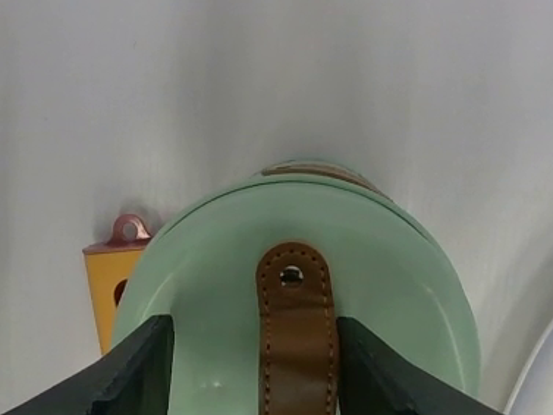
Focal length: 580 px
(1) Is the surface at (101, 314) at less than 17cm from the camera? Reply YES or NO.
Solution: NO
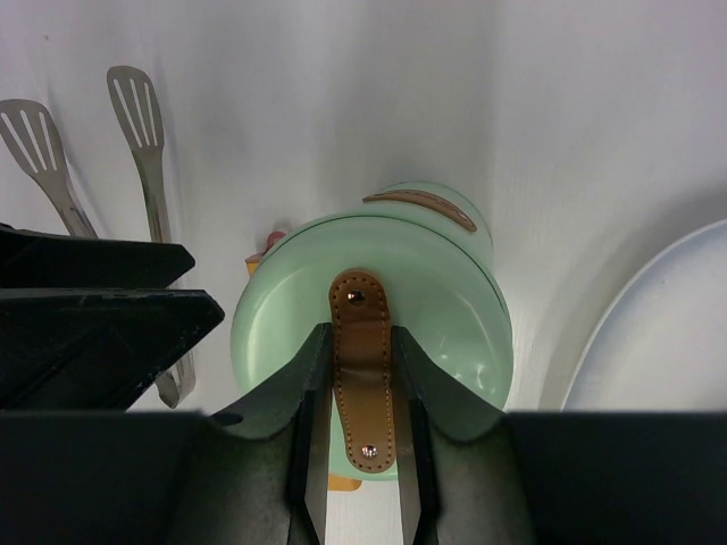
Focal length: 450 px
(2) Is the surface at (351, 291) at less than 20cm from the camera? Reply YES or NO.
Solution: YES
